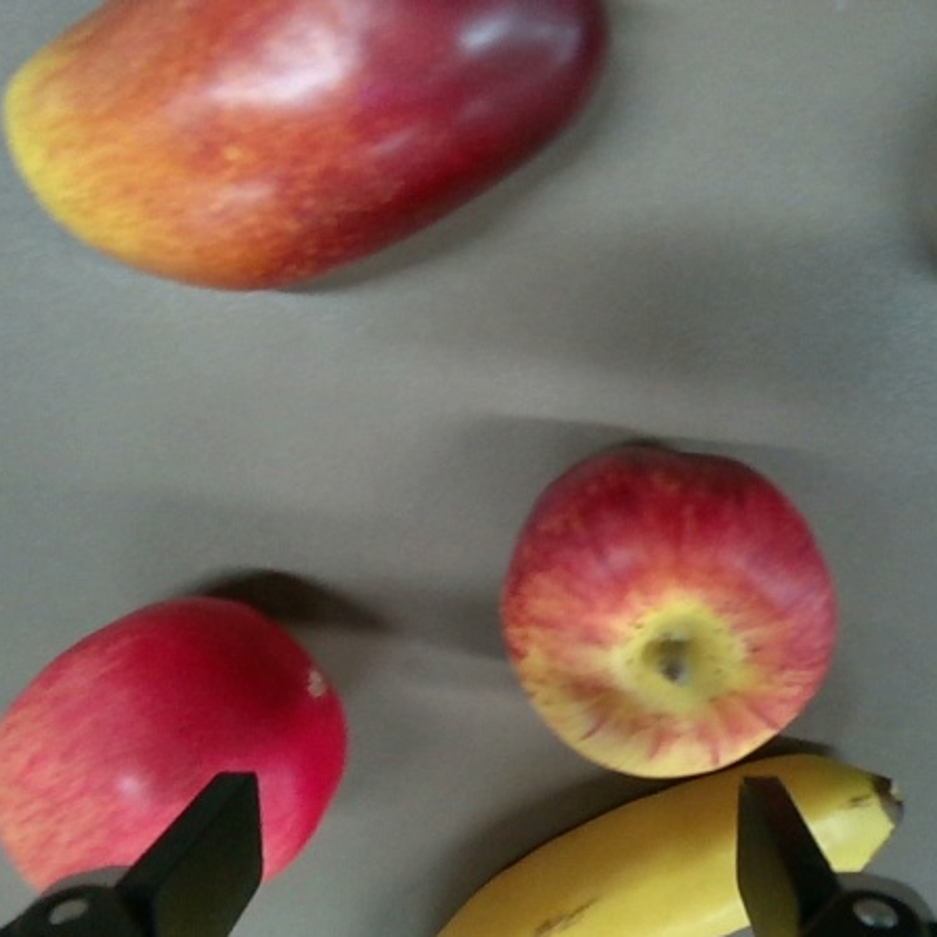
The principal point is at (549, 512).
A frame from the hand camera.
**Compute the offset of the apple from the fingertips (where they meet when closed) in the camera frame, x forward, y left, z up, in centimeters.**
[-0.1, -3.4, 4.2]

**Estimate the camera-relative 3D coordinates of the banana. Units: centimeters. Axes: x forward, y left, z up.**
[22.1, -2.7, -10.2]

